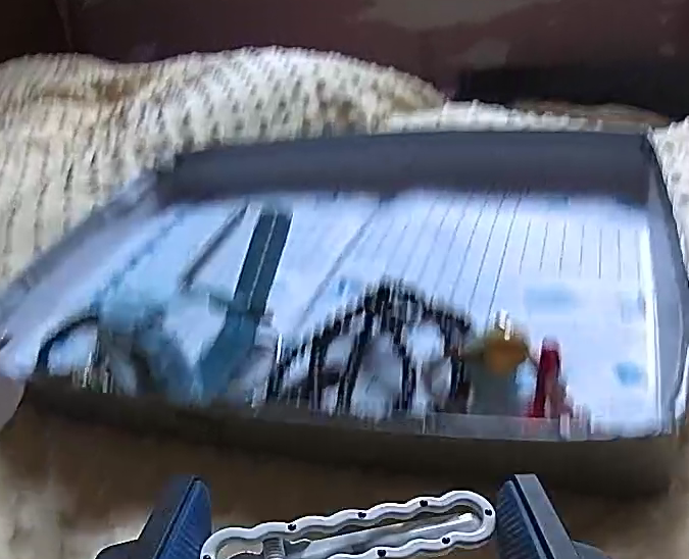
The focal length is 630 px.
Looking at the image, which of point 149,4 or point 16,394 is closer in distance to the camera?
point 16,394

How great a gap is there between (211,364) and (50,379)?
0.233 ft

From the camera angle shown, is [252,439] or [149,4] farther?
[149,4]

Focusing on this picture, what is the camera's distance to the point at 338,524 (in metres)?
0.115

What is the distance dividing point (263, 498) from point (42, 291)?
23.3 cm

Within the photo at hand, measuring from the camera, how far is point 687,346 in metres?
0.185

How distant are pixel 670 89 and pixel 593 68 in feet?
0.451

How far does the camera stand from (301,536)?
115 mm

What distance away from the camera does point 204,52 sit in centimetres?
136.7

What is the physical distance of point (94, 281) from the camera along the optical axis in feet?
1.242

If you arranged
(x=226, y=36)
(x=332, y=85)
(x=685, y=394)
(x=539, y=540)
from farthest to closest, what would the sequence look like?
(x=226, y=36)
(x=332, y=85)
(x=685, y=394)
(x=539, y=540)

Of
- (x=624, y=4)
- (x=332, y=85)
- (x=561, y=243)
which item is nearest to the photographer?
(x=561, y=243)

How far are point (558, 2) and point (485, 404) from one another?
0.995m

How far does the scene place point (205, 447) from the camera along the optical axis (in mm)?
231

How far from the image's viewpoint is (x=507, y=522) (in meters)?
0.105

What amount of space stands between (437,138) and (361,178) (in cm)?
5.7

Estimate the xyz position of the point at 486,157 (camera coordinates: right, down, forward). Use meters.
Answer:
(0.088, -0.077, 0.381)

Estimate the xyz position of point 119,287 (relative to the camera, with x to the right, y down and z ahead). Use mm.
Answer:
(-136, 3, 364)

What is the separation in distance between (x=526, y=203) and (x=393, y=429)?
0.205 m

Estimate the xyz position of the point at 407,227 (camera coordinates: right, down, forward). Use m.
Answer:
(0.035, -0.029, 0.349)

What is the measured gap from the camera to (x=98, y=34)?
1.468m

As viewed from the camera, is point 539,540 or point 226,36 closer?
point 539,540

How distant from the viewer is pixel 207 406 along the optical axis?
8.37 inches
